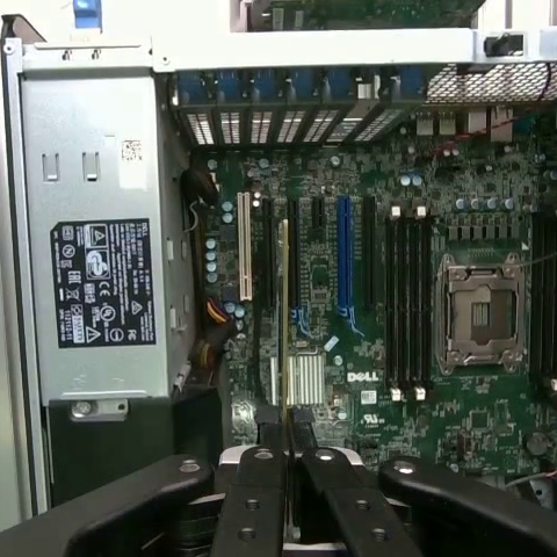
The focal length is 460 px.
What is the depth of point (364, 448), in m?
0.39
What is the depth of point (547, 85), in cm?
27.4
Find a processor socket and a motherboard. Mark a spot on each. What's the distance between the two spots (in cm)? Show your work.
Processor socket: at (479, 325), depth ≈ 38.5 cm
Motherboard: at (435, 261), depth ≈ 38.1 cm
Difference across the image ≈ 6.6 cm
Depth difference = 38.5 − 38.1 = 0.4 cm
Distance = √(difference across the image² + depth difference²) = √(6.6² + 0.4²) = 6.6 cm
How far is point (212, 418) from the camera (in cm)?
26.4
